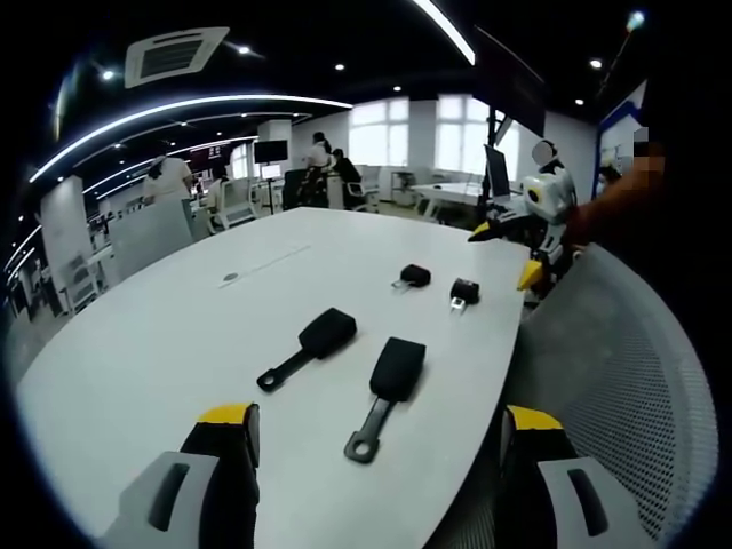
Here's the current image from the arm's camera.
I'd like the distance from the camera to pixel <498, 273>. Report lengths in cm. About 51.6 centimetres.
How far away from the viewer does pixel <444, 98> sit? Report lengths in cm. About 331.9 centimetres.
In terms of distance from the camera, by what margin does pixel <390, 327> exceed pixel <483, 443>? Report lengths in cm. About 16.4 centimetres.
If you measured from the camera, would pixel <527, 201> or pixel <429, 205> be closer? Pixel <527, 201>.
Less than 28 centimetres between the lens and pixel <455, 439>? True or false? True.
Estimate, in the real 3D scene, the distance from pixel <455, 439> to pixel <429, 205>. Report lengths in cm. About 234.5 centimetres.
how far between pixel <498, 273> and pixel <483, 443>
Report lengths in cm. About 41.2 centimetres.
